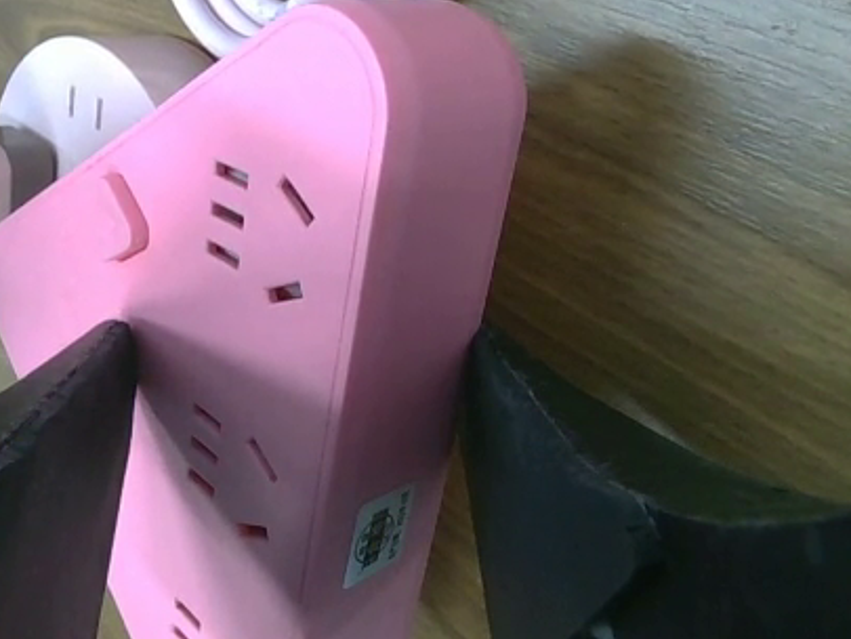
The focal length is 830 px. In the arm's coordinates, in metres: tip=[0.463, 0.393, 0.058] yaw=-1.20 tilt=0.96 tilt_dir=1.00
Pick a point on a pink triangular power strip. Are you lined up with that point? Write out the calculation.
Pink triangular power strip: pixel (291, 232)
Where the gripper would land if it went straight down: (300, 336)
Gap right in the picture ≈ 0.022 m
Gap up in the picture ≈ 0.025 m
Picture right, in the arm's axes = (cos(yaw), sin(yaw)) = (cos(-1.20), sin(-1.20)) = (0.362, -0.932)
Picture up, in the arm's axes = (-sin(yaw), cos(yaw)) = (0.932, 0.362)
Move = gap right × picture right + gap up × picture up = 0.022 × (0.362, -0.932) + 0.025 × (0.932, 0.362) = (0.031, -0.011) m
Goal = tip + move = (0.463, 0.393) + (0.031, -0.011) = (0.494, 0.382) m
Distance to move = √(0.031² + (-0.011)²) = 0.033 m
Lined up (within 0.02 m)? 0.033 ≥ 0.02, so no
